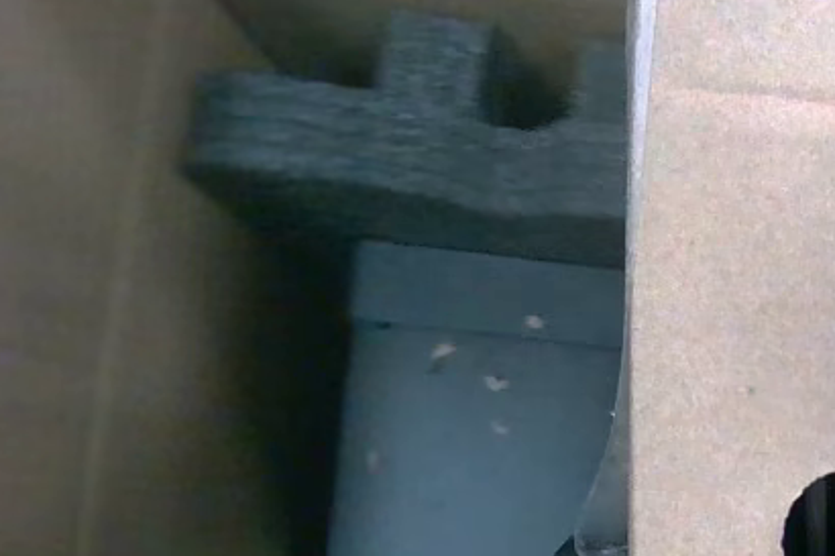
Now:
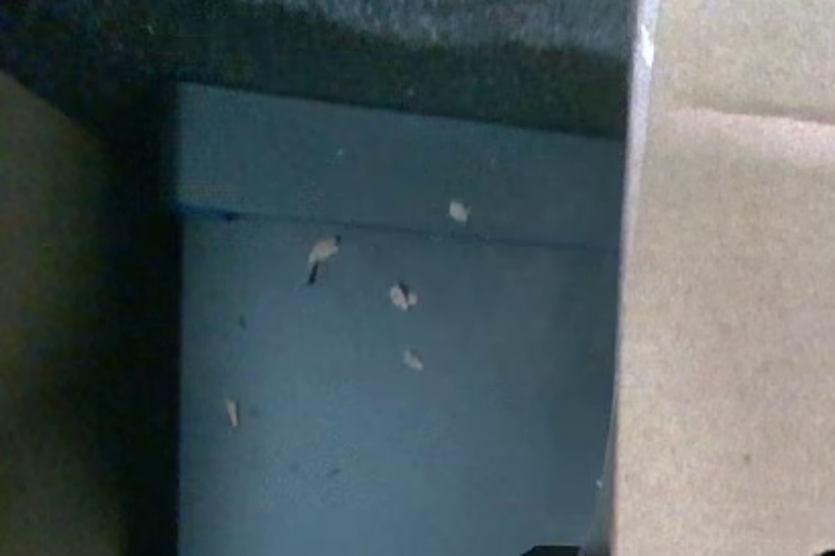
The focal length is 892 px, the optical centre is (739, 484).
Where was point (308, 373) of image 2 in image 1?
[427, 435]
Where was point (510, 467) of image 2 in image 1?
[565, 509]
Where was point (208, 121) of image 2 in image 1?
[377, 263]
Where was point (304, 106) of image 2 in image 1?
[438, 253]
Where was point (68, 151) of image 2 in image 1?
[286, 283]
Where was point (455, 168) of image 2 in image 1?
[537, 293]
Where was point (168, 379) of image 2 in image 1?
[333, 436]
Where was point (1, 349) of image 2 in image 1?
[233, 410]
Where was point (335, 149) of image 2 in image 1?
[456, 281]
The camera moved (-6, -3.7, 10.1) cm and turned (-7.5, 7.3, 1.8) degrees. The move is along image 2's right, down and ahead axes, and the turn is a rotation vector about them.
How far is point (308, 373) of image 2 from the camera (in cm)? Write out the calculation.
Match in image 1: (427, 435)
Lens distortion: small
With the camera's turn undone = (427, 435) rotated by (7.5, -7.3, -1.8) degrees = (283, 323)
Parallax in y = 323 - 373 = -50 px
Pixels from centre = 323 - 484 = -161 px
Depth = (focal length × move down - pixels from centre × move ahead) / parallax = (892 × (-3.7) - (-161) × 10.1) / (-50) = (-3300.4 - (-1626.1)) / (-50) = -1674.3 / (-50) = 33.5 cm
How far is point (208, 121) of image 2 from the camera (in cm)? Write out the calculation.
Match in image 1: (377, 263)
Lens distortion: small
With the camera's turn undone = (377, 263) rotated by (7.5, -7.3, -1.8) degrees = (207, 130)
Parallax in y = 130 - 121 = 9 px, too small to triangulate
Estimated depth ≈ 29.7 cm
